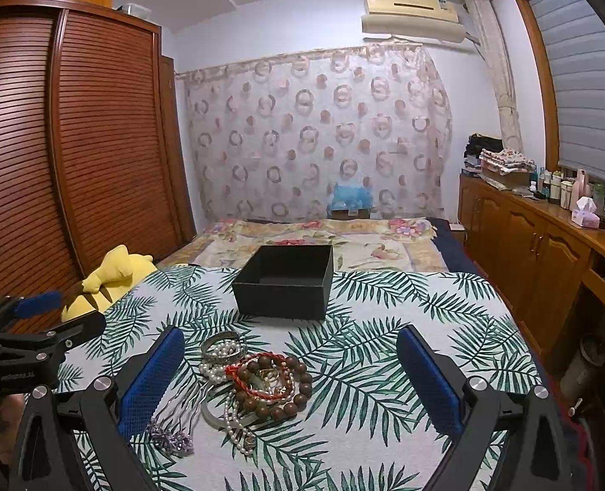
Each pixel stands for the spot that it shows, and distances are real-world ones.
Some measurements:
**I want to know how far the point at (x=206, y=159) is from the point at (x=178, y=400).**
approximately 2.37 metres

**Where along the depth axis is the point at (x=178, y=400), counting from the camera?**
approximately 0.23 metres

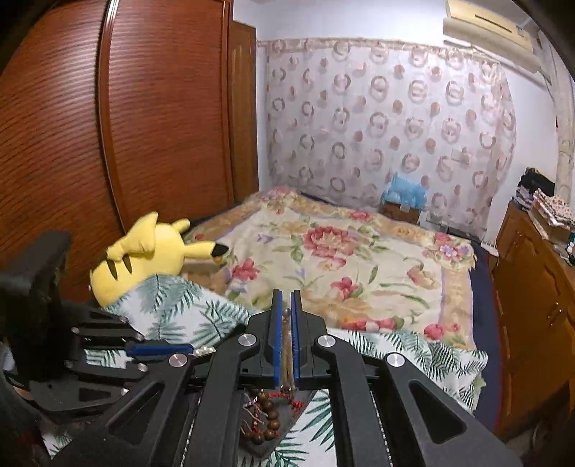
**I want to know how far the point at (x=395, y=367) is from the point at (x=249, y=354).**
approximately 0.05 metres

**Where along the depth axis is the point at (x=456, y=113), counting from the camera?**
approximately 1.10 metres

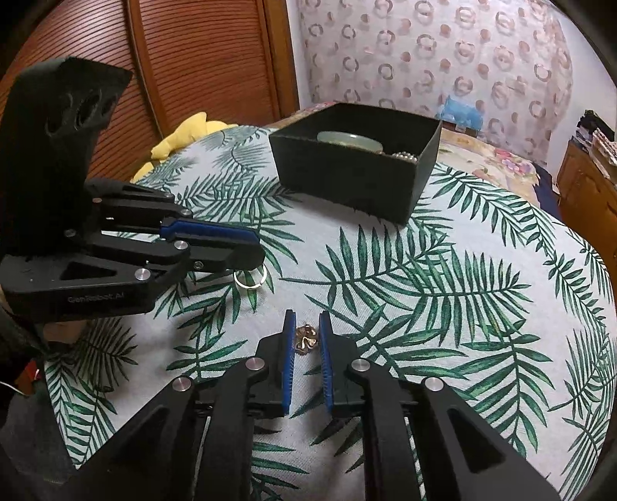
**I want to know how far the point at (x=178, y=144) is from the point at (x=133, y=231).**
approximately 0.63 metres

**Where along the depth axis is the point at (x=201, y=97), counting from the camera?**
approximately 0.79 metres

